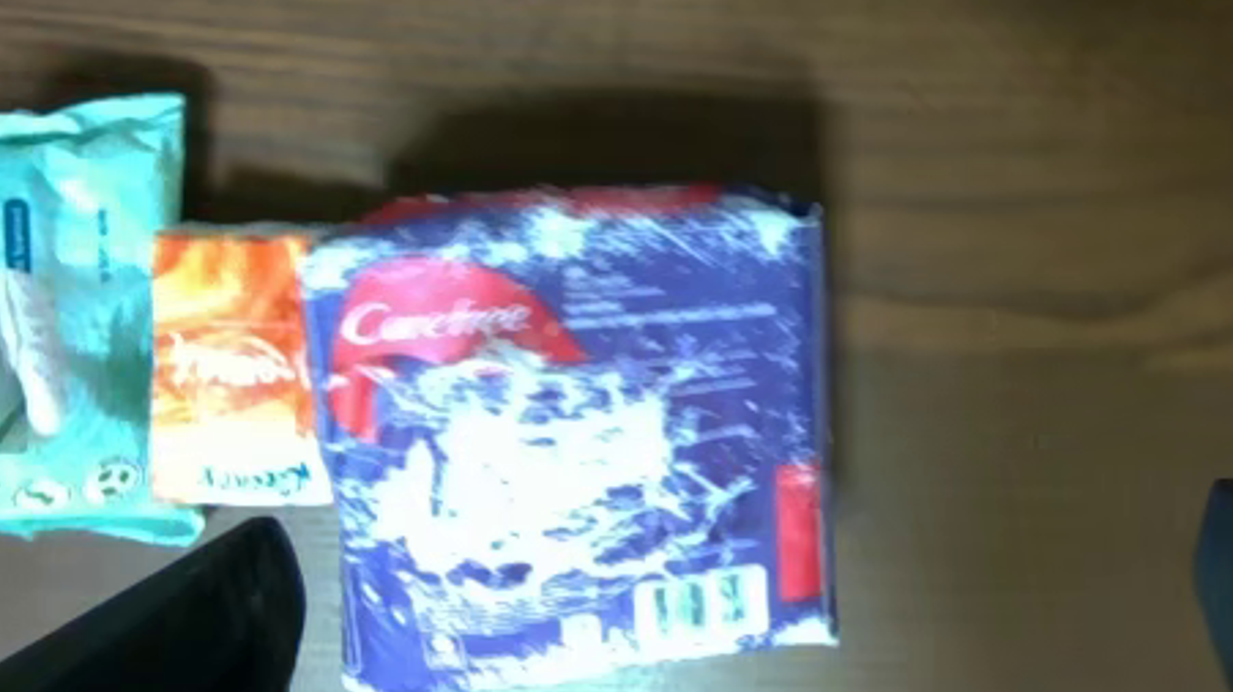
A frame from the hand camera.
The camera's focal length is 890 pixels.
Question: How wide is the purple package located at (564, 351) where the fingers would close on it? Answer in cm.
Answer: 12

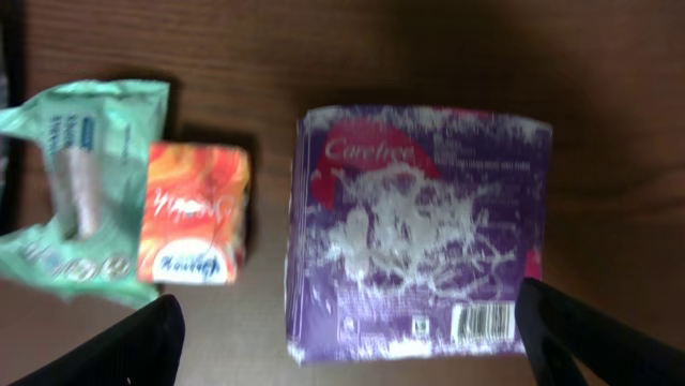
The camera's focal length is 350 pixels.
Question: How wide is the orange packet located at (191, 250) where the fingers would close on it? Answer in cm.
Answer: 5

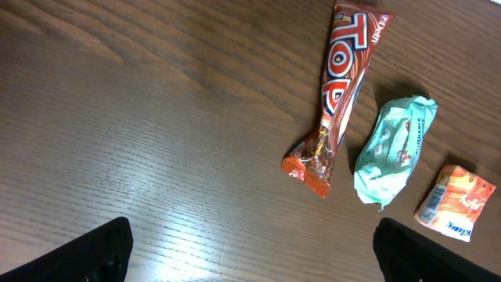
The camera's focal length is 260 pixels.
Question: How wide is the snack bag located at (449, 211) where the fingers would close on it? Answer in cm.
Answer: 6

